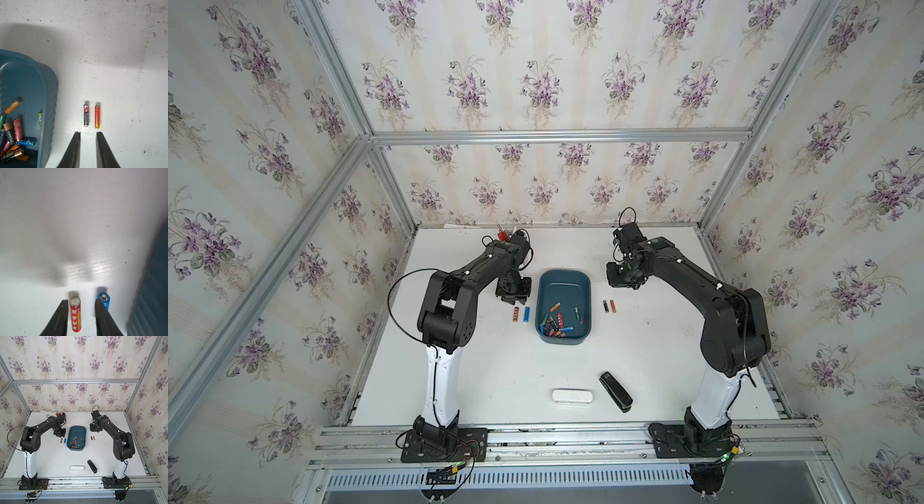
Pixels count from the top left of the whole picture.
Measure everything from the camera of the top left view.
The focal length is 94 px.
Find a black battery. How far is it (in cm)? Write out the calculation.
Pixel: (86, 115)
Endpoints: (86, 104), (86, 126)
Size in pixels = 126 − 104 = 22 px
Actual size ≈ 4.4 cm
Depth = focal length × actual size / size in pixels = 94 × 4.4 / 22 = 18.8 cm
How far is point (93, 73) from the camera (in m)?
0.19
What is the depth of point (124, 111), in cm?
18.7
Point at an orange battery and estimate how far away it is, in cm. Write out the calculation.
Pixel: (97, 117)
Endpoints: (97, 128), (97, 105)
Size in pixels = 128 − 105 = 23 px
Actual size ≈ 4.5 cm
Depth = focal length × actual size / size in pixels = 94 × 4.5 / 23 = 18.4 cm
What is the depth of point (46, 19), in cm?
18.6
